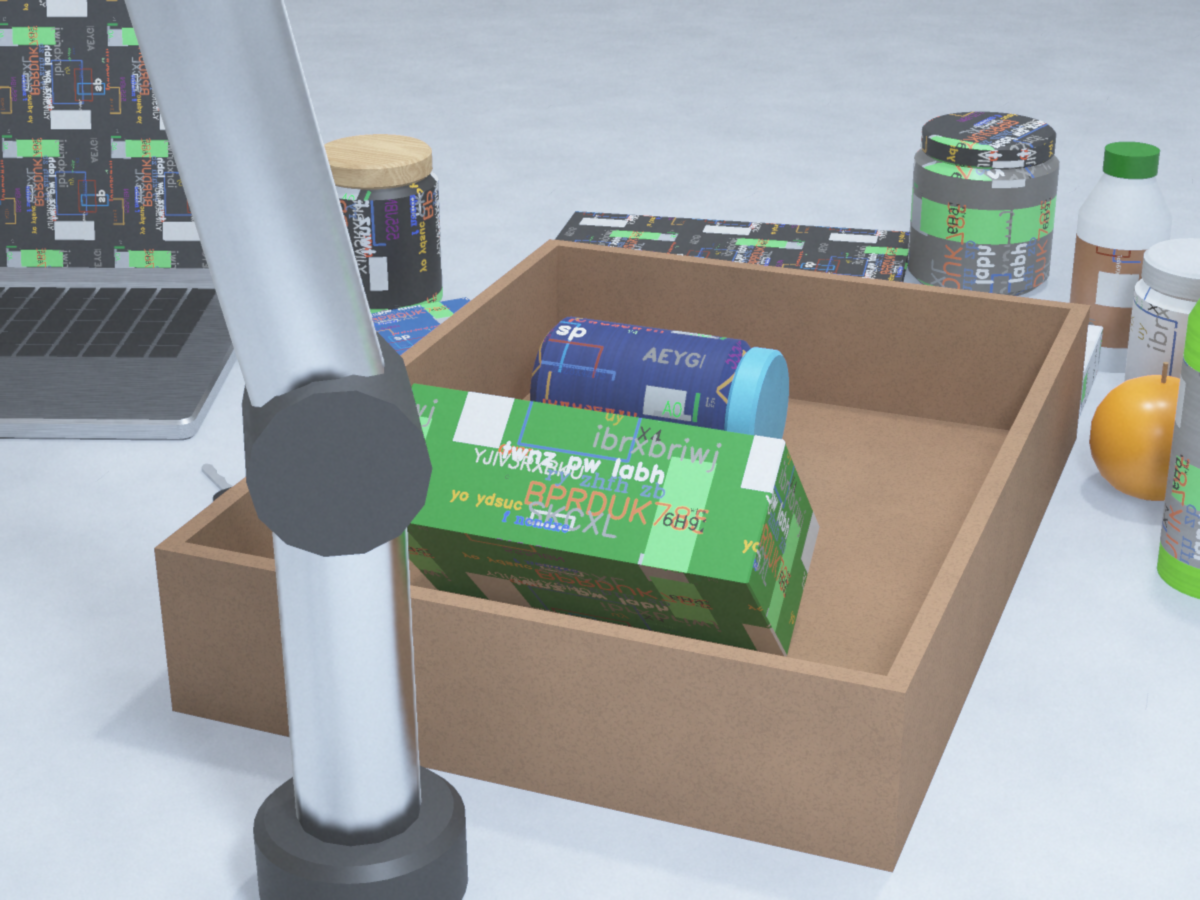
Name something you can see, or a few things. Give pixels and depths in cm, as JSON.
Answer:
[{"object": "bottle", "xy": [1118, 243], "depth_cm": 109.7}]

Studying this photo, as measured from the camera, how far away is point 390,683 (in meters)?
0.649

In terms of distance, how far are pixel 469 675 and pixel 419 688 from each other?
24 mm

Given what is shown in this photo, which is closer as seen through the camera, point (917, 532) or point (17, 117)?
point (917, 532)

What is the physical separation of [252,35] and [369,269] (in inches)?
24.86

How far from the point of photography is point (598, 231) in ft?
4.362

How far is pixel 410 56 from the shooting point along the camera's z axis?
71.70 inches

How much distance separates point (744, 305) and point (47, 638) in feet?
1.365

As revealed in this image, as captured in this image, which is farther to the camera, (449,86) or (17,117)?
(449,86)

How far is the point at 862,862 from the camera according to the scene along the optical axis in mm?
713

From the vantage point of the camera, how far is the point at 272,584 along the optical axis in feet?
2.506

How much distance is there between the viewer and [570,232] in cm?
132.8

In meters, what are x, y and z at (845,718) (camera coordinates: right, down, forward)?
(0.085, 0.093, 0.691)

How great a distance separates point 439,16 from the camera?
6.466 feet

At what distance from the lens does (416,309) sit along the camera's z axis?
115.1 centimetres

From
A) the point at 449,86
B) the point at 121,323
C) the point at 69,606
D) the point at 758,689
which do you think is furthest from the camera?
the point at 449,86

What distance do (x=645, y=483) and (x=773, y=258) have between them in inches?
20.30

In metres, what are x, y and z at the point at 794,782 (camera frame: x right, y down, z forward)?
(0.070, 0.119, 0.710)
